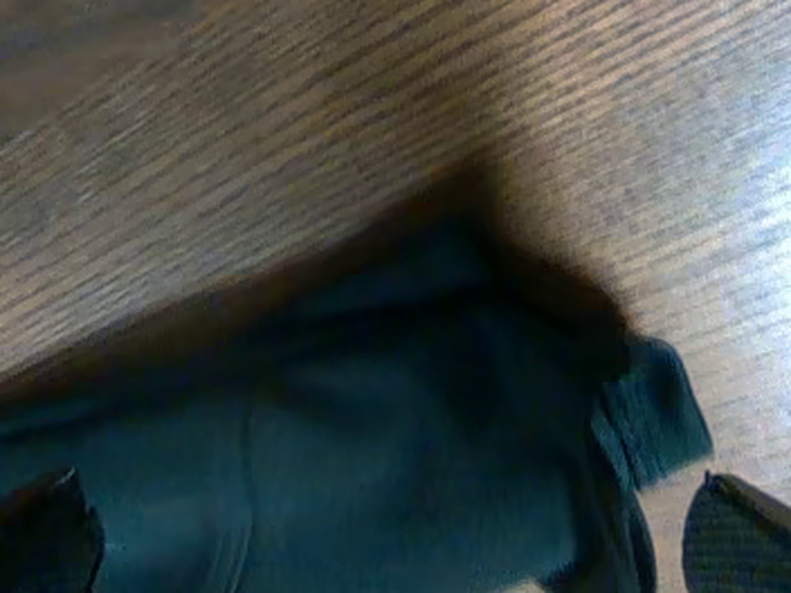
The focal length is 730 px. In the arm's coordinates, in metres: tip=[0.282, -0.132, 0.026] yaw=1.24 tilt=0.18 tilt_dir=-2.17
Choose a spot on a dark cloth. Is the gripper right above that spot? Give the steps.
Dark cloth: pixel (387, 461)
Spot straight below the gripper: (423, 376)
Gap right in the image ~ -0.006 m
Gap up in the image ~ -0.019 m
Image right, in the arm's axes = (cos(yaw), sin(yaw)) = (cos(1.24), sin(1.24)) = (0.325, 0.946)
Image up, in the arm's axes = (-sin(yaw), cos(yaw)) = (-0.946, 0.325)
Move = gap right * image right + gap up * image up = -0.006 * (0.325, 0.946) + (-0.019) * (-0.946, 0.325) = (0.016, -0.012) m
Goal = tip + move = (0.282, -0.132) + (0.016, -0.012) = (0.298, -0.144) m
Length of the move = sqrt(0.016**2 + (-0.012)**2) = 0.02000 m
Lined up (within 0.02 m)? 0.02000 >= 0.02, so no
